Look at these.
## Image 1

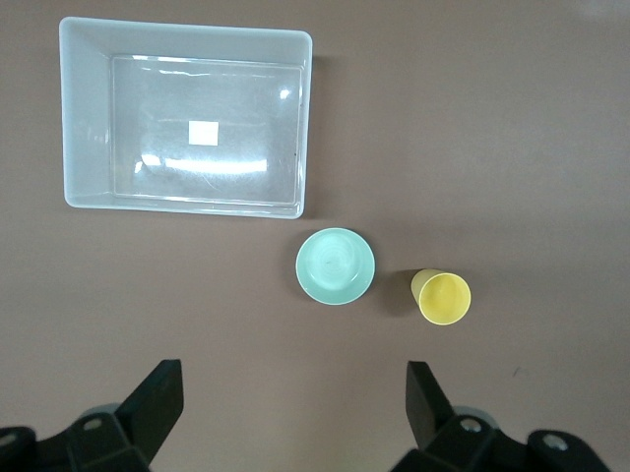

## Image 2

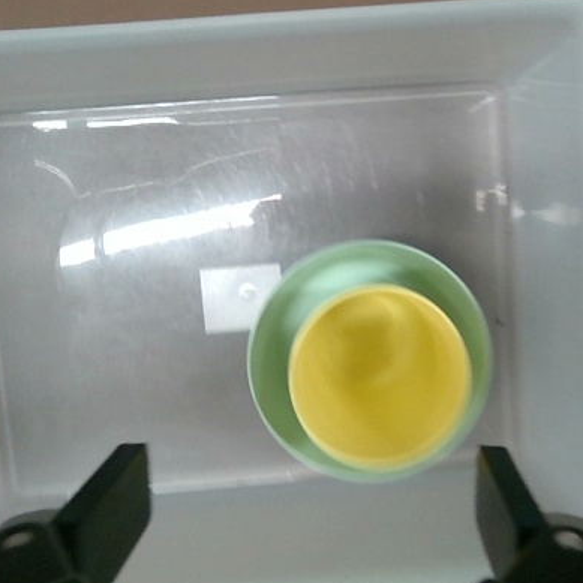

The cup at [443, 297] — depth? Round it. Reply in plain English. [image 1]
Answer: Estimated at 0.60 m.
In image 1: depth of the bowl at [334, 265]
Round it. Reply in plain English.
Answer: Estimated at 0.63 m.
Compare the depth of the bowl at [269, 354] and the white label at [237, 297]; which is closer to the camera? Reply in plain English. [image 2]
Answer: That's the bowl.
